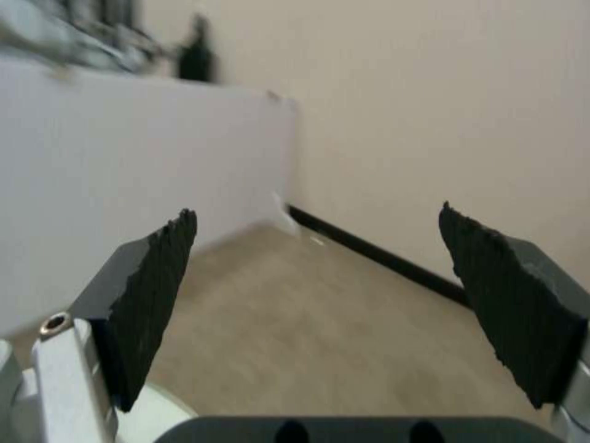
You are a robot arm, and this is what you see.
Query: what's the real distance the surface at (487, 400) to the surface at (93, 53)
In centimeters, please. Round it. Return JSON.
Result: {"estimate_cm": 136}
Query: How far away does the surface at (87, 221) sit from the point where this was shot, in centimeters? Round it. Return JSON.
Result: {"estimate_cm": 69}
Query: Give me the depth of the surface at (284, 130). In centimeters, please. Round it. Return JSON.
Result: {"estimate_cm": 129}
